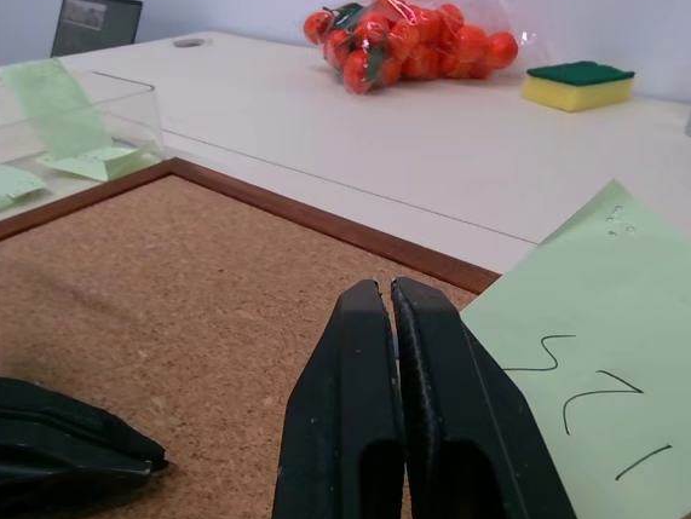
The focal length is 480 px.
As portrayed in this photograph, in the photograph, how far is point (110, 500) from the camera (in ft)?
0.419

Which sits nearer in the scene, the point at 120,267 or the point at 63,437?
the point at 63,437

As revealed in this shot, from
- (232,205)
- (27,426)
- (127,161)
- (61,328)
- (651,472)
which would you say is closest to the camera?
(651,472)

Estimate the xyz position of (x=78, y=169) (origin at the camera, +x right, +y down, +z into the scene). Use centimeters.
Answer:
(-17.4, -5.8, 30.5)

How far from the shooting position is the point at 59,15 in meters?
0.873

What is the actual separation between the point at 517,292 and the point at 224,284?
0.129 metres

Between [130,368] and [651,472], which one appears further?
[130,368]

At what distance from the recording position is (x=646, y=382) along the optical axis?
0.318 feet

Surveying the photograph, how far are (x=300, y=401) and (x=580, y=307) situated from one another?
75mm

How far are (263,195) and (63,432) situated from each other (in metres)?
0.179

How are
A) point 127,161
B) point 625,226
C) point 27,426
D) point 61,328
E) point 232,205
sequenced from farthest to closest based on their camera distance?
point 127,161 → point 232,205 → point 61,328 → point 625,226 → point 27,426

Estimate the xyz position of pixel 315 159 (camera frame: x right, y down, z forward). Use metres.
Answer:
(-0.023, -0.076, 0.361)

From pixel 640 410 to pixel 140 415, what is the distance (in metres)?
0.136

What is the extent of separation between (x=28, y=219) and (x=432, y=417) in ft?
0.864

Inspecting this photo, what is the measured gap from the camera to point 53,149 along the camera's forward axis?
302 millimetres

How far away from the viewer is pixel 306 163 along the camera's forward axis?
35.1cm

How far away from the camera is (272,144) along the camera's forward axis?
0.385 meters

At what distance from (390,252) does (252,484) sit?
12.7 centimetres

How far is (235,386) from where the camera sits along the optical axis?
16.1 cm

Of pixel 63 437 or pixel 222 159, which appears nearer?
pixel 63 437

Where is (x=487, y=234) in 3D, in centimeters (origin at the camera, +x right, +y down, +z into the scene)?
(8.1, -1.5, 27.4)

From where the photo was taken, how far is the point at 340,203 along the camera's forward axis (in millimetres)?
303

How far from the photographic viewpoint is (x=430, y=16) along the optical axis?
50.5cm
